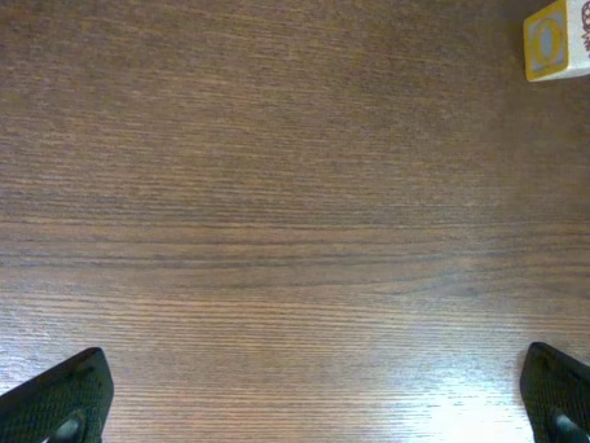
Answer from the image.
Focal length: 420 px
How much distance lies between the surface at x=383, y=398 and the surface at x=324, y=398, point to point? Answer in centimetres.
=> about 3.2 centimetres
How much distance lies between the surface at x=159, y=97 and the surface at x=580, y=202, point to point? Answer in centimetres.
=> about 21.8 centimetres
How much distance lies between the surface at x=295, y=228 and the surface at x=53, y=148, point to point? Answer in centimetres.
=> about 11.3 centimetres
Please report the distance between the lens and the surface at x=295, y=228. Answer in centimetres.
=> about 20.3 centimetres
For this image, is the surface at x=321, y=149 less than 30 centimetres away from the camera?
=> yes
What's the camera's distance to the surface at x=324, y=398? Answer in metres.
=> about 0.215 metres
